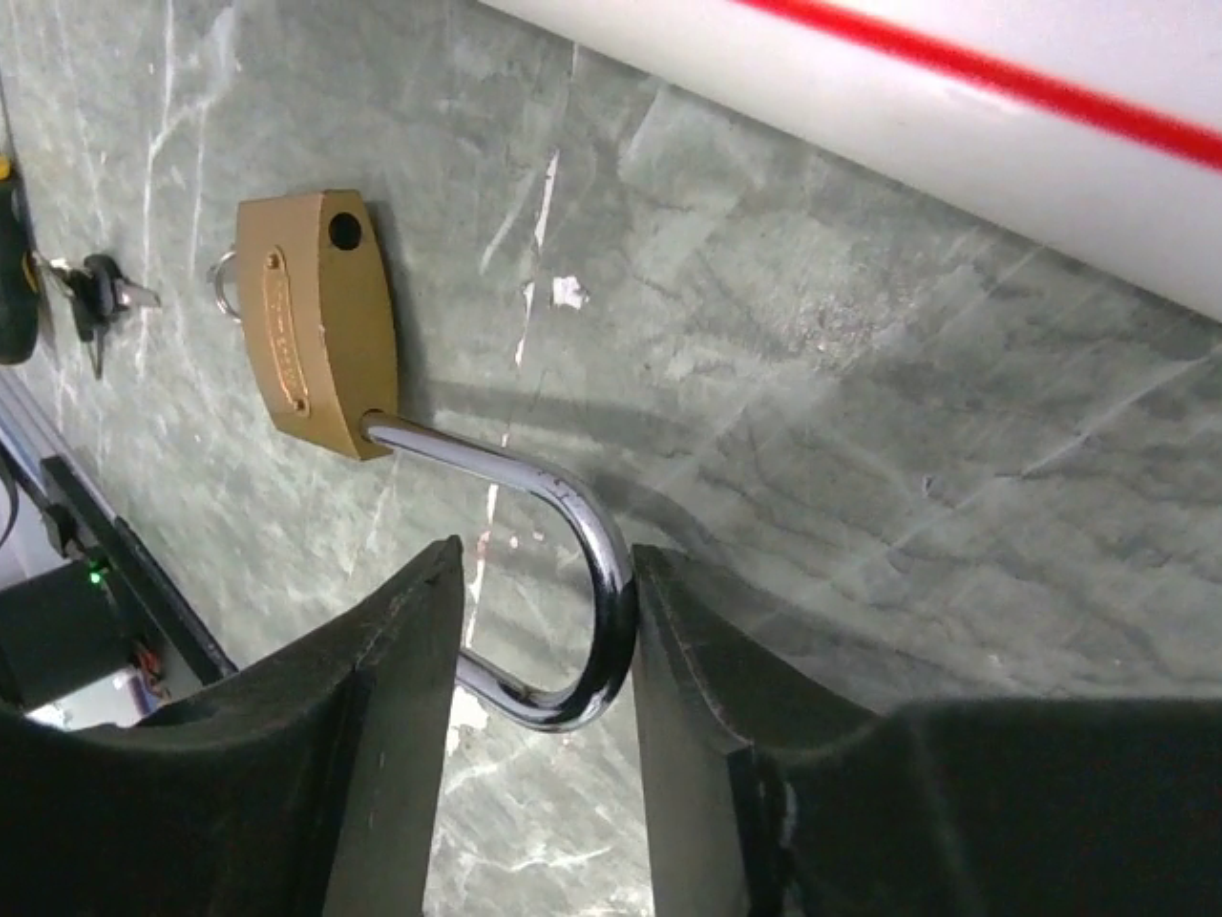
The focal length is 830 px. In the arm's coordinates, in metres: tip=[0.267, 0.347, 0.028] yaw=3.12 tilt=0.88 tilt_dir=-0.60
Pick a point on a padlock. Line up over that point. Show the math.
Padlock: pixel (306, 256)
Going straight down, the gripper lands at: (601, 529)
Error right in the image ≈ -0.066 m
Error up in the image ≈ 0.045 m
Image right, in the arm's axes = (cos(yaw), sin(yaw)) = (cos(3.12), sin(3.12)) = (-1.000, 0.022)
Image up, in the arm's axes = (-sin(yaw), cos(yaw)) = (-0.022, -1.000)
Move = error right × image right + error up × image up = -0.066 × (-1.000, 0.022) + 0.045 × (-0.022, -1.000) = (0.065, -0.046) m
New position = tip + move = (0.267, 0.347) + (0.065, -0.046) = (0.332, 0.301) m
Length of the move = √(0.065² + (-0.046)²) = 0.080 m
Lined up to begin with (within 0.02 m)? 0.080 ≥ 0.02, so no
